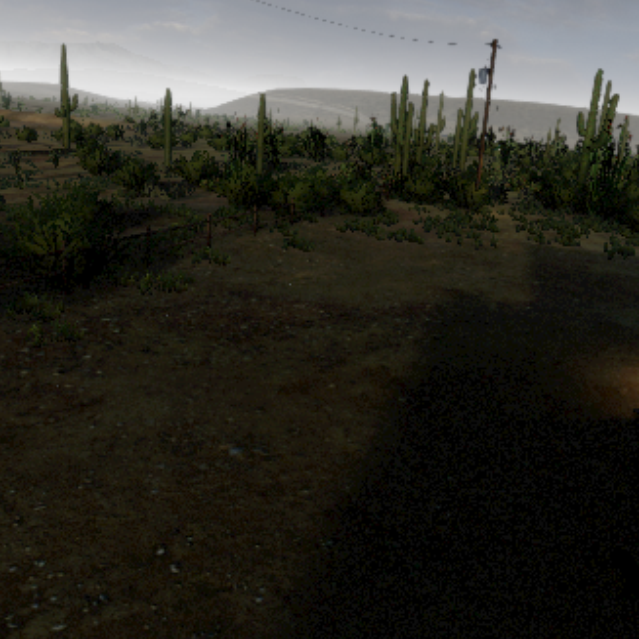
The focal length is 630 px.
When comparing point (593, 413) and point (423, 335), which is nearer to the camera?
point (593, 413)

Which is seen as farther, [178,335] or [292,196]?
[292,196]

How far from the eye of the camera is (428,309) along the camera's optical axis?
1279cm

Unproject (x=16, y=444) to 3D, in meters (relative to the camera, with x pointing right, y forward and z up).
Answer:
(-3.24, 7.26, -1.31)

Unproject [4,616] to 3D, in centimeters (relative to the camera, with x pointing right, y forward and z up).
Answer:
(-224, 495, -211)

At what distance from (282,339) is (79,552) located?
5.61 m

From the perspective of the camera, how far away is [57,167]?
45.1 m

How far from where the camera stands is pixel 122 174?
30.5m

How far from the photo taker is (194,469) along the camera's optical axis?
6.74 m

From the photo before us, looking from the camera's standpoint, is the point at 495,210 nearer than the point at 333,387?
No

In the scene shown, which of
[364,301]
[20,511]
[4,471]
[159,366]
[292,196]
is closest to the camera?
[20,511]

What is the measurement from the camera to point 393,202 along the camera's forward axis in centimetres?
3024

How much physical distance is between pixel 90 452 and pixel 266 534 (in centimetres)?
230

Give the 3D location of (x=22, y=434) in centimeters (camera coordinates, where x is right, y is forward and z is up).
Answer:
(-329, 748, -125)

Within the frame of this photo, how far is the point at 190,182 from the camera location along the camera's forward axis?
34.8m

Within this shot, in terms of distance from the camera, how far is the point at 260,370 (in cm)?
936

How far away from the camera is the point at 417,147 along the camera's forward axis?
138 ft

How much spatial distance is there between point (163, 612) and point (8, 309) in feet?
26.8

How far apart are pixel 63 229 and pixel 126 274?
1631 millimetres

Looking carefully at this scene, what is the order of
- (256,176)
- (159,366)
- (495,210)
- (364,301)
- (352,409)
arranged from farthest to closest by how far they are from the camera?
(495,210) → (256,176) → (364,301) → (159,366) → (352,409)

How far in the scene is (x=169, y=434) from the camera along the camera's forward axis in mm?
7415

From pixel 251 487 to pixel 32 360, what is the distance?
16.2 feet

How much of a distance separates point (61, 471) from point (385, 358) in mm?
4875
